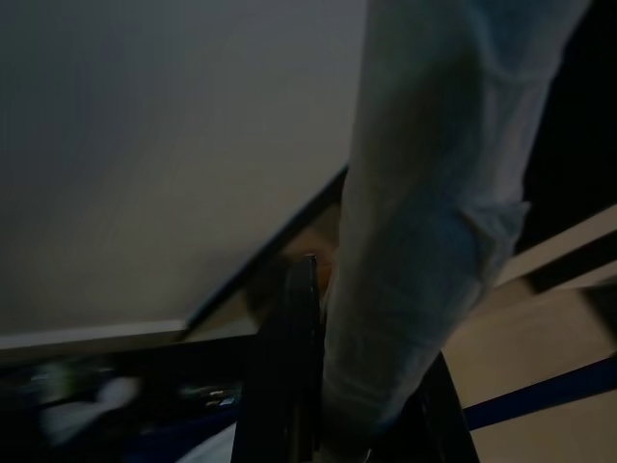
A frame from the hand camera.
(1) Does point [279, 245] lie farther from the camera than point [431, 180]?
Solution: yep
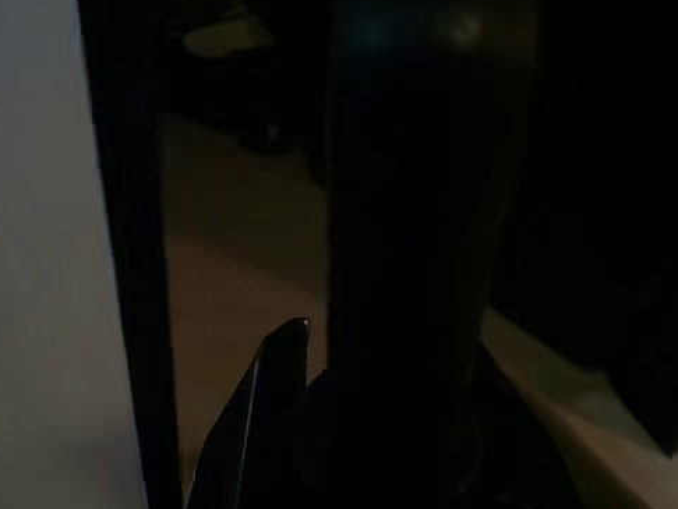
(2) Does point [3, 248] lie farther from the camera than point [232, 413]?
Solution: yep
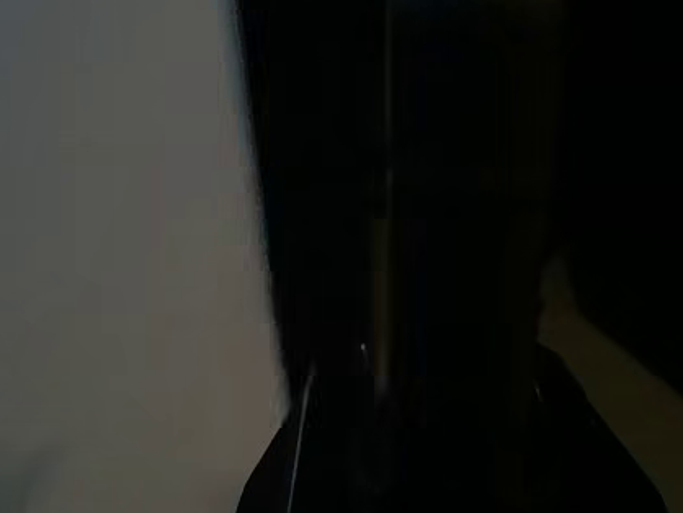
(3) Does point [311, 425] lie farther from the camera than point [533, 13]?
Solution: yep
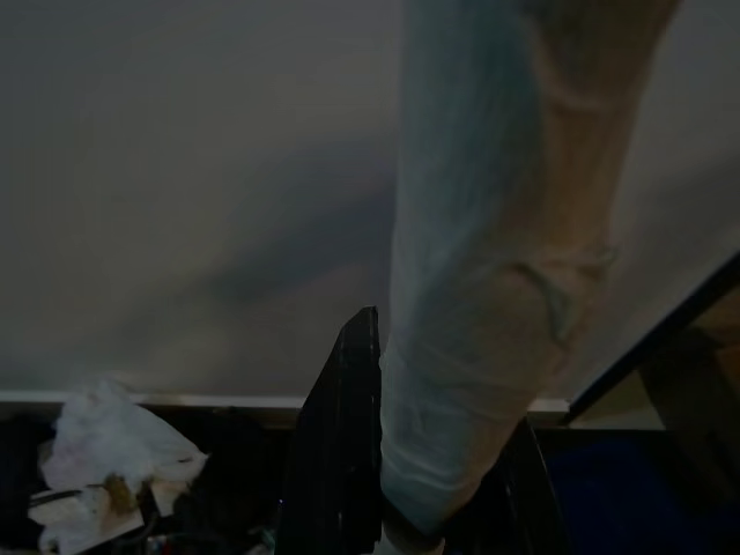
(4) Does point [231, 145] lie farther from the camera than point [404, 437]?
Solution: yep
